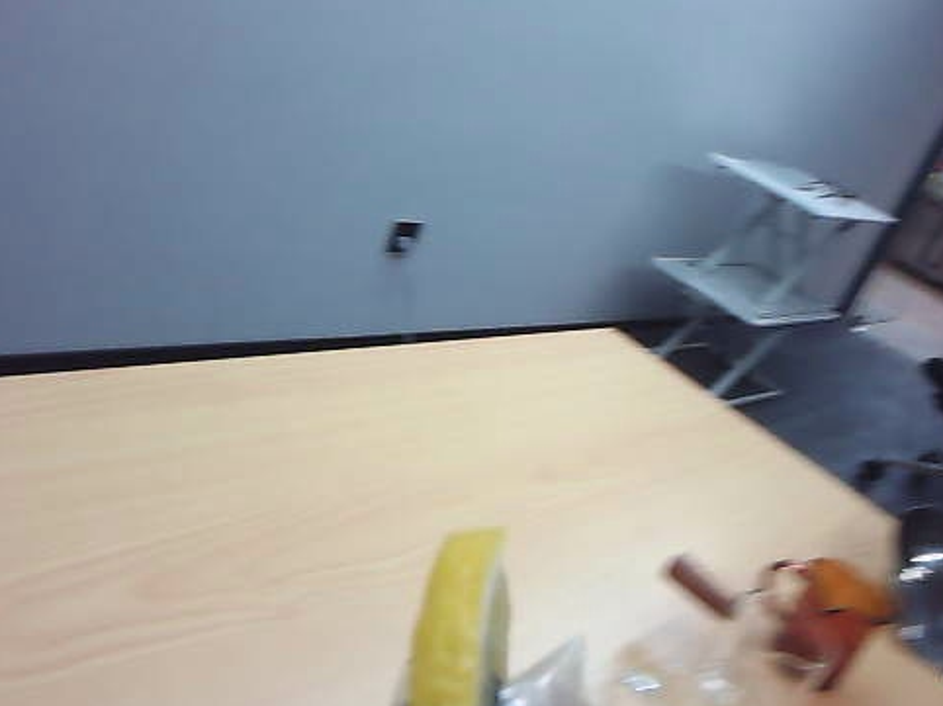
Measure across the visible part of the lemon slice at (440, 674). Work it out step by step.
Actual size ~ 1.0 cm
Opposite edges: (405, 671), (501, 680)
Size in the image = sqrt((501 - 405)**2 + (680 - 671)**2) = 96 px
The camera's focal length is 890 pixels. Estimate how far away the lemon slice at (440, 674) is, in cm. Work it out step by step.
Distance = focal length * actual size / size in the image = 890 * 1.0 / 96 = 9.3 cm
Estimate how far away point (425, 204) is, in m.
2.245
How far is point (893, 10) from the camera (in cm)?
337.0
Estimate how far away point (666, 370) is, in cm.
96.4
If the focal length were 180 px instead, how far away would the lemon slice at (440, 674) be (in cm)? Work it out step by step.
Distance = focal length * actual size / size in the image = 180 * 1.0 / 96 = 1.9 cm
